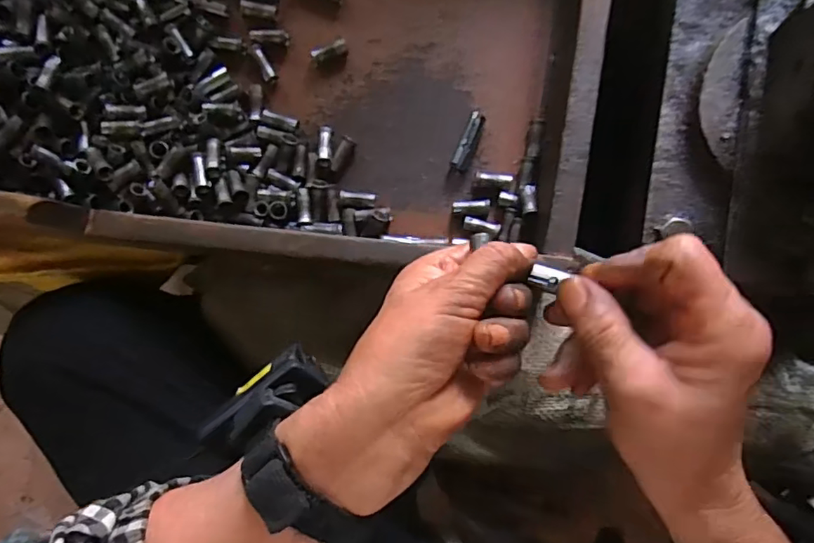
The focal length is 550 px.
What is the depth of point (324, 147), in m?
0.37
